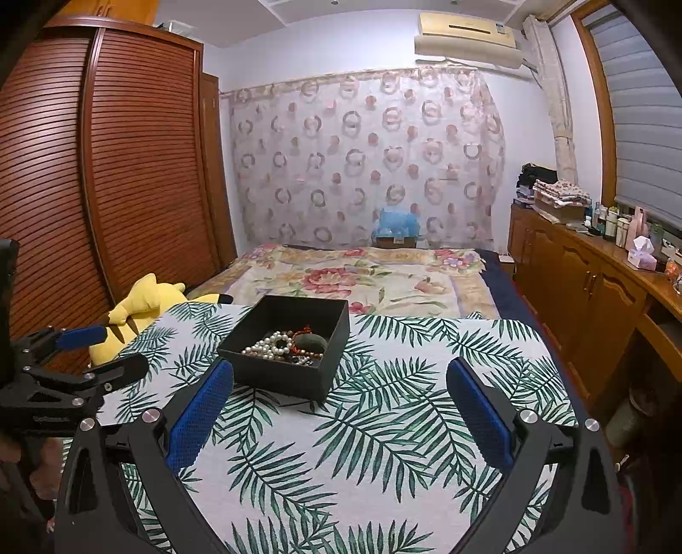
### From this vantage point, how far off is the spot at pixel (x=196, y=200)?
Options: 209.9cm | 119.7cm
119.7cm

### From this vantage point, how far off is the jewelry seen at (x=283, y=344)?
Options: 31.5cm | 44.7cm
31.5cm

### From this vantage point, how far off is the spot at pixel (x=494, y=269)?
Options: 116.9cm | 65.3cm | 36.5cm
116.9cm

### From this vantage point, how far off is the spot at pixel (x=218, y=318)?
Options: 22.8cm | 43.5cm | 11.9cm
43.5cm

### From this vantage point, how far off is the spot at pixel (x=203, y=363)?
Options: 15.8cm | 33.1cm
33.1cm

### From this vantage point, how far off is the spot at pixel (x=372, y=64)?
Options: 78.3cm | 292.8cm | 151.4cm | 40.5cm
151.4cm

